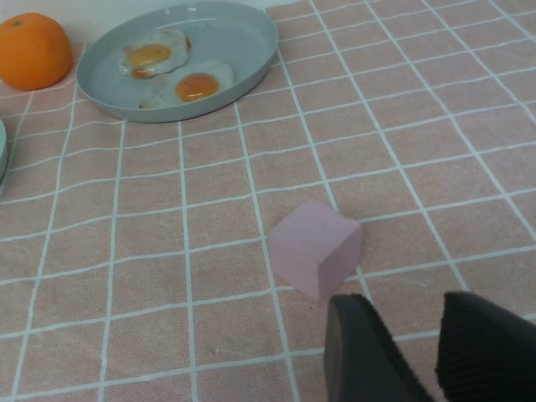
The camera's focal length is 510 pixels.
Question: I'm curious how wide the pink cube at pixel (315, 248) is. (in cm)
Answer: roughly 4.9 cm

